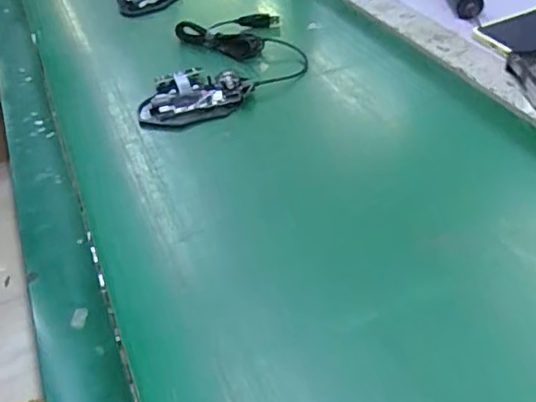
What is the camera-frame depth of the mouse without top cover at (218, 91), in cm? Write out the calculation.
Edge pixels: (138, 122), (307, 59)
Physical span across the view ~ 20.3 cm
Span in pixels = sqrt((307 - 138)**2 + (122 - 59)**2) = 180 px
Focal length ~ 580 px
Distance = focal length * physical span / span in pixels = 580 * 20.3 / 180 = 65.4 cm
